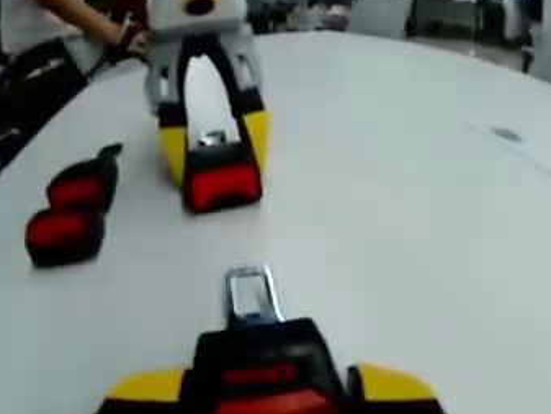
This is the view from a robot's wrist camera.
(1) Guess how far point 31,40 is from the lens.
Solution: about 36.1 in
(2) How far are point 38,18 and point 277,4 from each other?
Solution: about 213.7 in
(3) What's the camera's distance to point 188,264?
Solution: about 7.5 in
(4) Seen from the camera, which is farther off, point 360,247 or point 38,18?
Solution: point 38,18
(5) What distance is point 425,351 from the camera at?
Solution: about 5.2 in
(6) Between point 425,351 and point 337,334, what's the distance?
Solution: about 1.6 in
